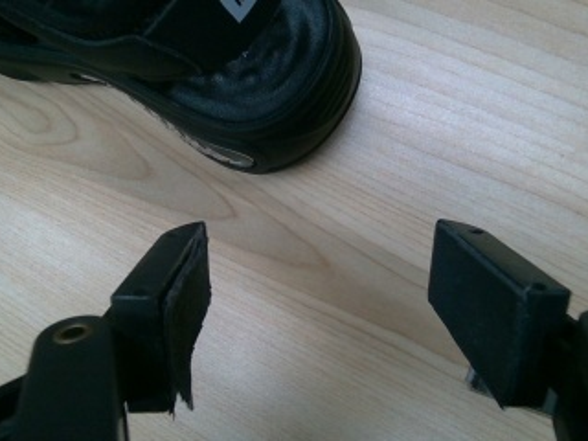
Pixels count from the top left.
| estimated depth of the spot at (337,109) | 13.3 cm |
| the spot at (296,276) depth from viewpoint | 14.7 cm |
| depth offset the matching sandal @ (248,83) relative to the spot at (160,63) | 3.1 cm |
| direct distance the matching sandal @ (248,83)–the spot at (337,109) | 3.0 cm |
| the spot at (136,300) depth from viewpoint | 6.5 cm |
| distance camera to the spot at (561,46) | 14.7 cm |
